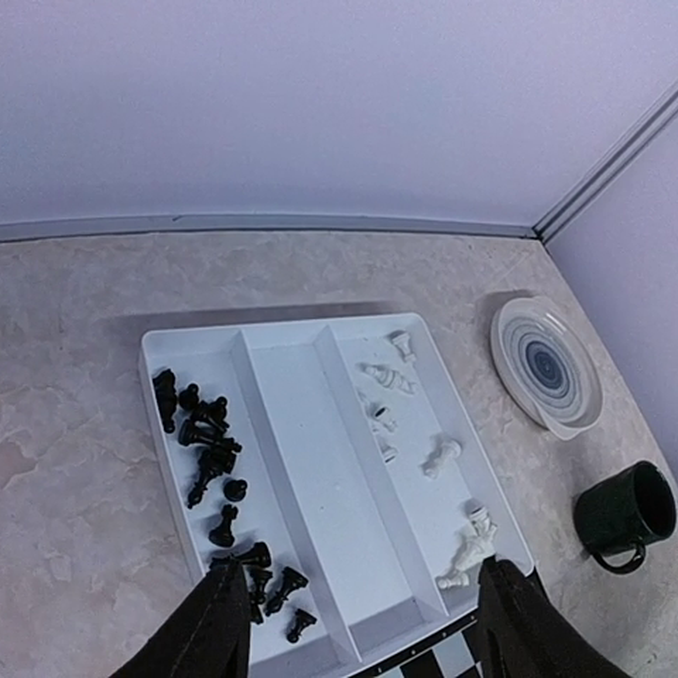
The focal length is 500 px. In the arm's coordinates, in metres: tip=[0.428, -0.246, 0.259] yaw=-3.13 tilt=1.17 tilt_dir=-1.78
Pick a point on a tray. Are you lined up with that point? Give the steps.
Tray: pixel (305, 425)
Going straight down, the gripper lands at: (181, 632)
Error right in the picture ≈ 0.078 m
Error up in the picture ≈ 0.171 m
Picture right, in the arm's axes = (cos(yaw), sin(yaw)) = (cos(-3.13), sin(-3.13)) = (-1.000, -0.012)
Picture up, in the arm's axes = (-sin(yaw), cos(yaw)) = (0.012, -1.000)
Move = error right × picture right + error up × picture up = 0.078 × (-1.000, -0.012) + 0.171 × (0.012, -1.000) = (-0.076, -0.172) m
Target = tip + move = (0.428, -0.246) + (-0.076, -0.172) = (0.352, -0.418) m
Length of the move = √((-0.076)² + (-0.172)²) = 0.188 m
Lined up (within 0.02 m)? 0.188 ≥ 0.02, so no
